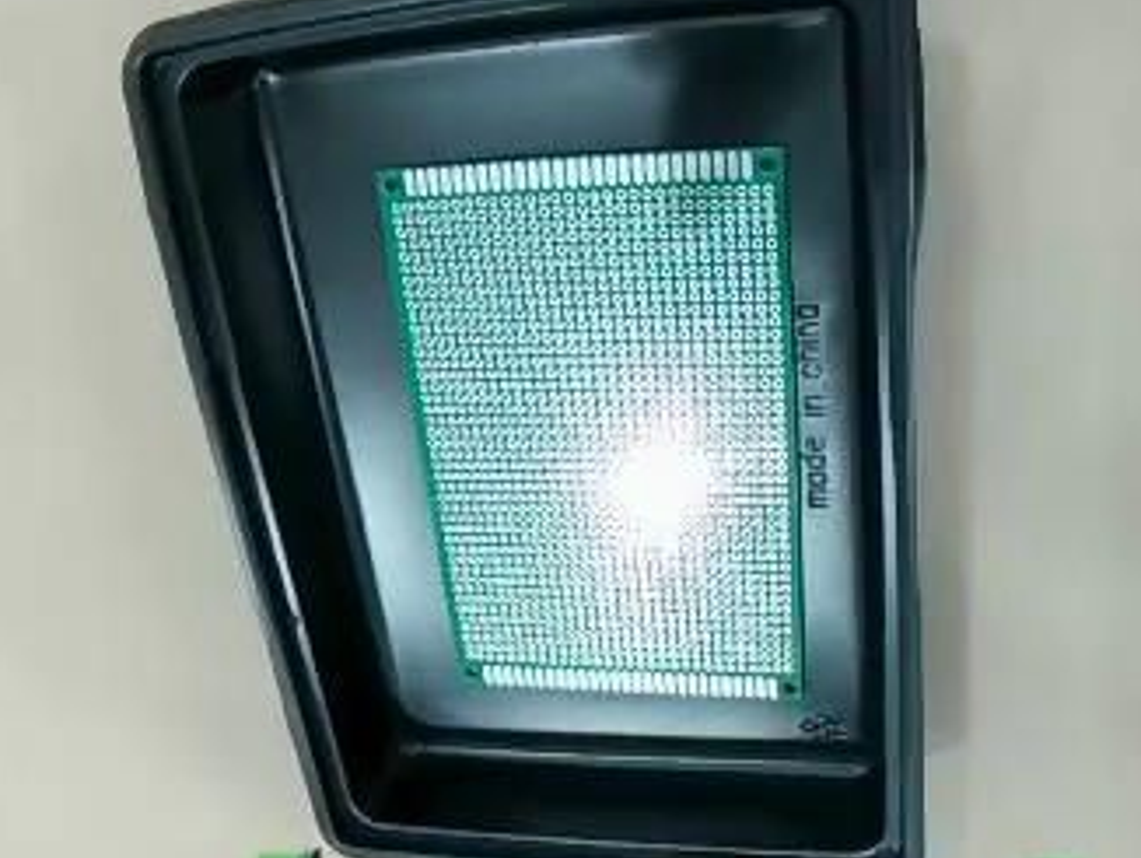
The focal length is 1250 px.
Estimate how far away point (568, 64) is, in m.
0.22
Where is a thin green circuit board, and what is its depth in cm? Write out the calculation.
Pixel: (593, 302)
Endpoints: (421, 437), (788, 422)
Apparent size = sqrt((788 - 421)^2 + (437 - 422)^2) = 367 px
Actual size: about 7.7 cm
Depth = focal length * actual size / apparent size = 1250 * 7.7 / 367 = 26.2 cm
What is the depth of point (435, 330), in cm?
24.9
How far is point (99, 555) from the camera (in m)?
0.29
